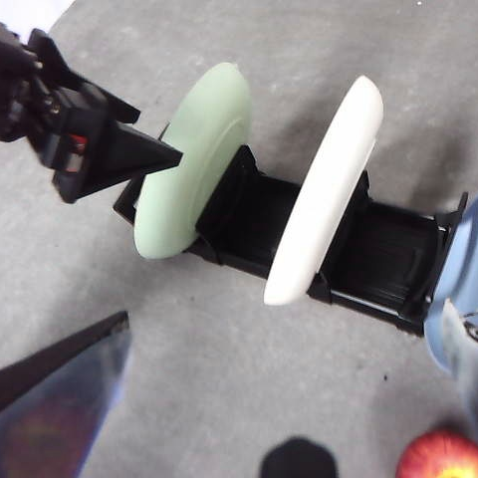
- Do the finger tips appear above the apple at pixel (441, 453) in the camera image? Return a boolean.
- True
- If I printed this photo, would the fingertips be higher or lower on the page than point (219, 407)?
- Higher
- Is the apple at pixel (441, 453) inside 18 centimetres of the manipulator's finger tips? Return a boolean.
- False
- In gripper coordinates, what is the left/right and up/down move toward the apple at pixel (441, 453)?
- Right 10.2 centimetres, down 17.4 centimetres
